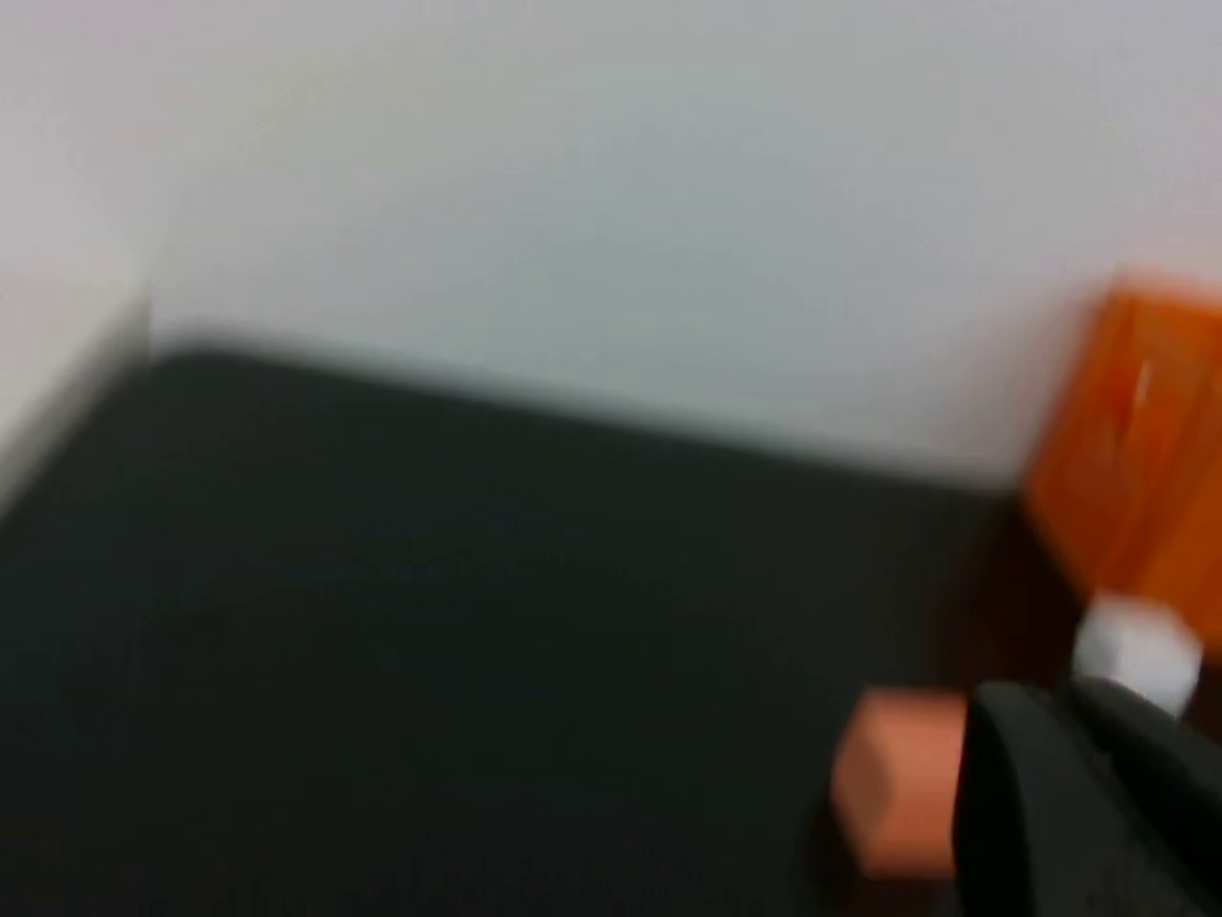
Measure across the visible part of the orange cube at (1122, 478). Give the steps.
True size ≈ 16.0 cm
Edge pixels: (1122, 283), (1122, 591)
Size in the image = 591 - 283 = 308 px
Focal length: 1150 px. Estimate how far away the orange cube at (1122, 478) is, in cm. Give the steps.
Distance = focal length * true size / size in the image = 1150 * 16.0 / 308 = 59.7 cm
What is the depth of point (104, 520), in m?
0.472
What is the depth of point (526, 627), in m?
0.464
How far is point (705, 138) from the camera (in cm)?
56.7
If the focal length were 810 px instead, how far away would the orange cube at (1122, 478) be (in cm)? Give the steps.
Distance = focal length * true size / size in the image = 810 * 16.0 / 308 = 42.1 cm
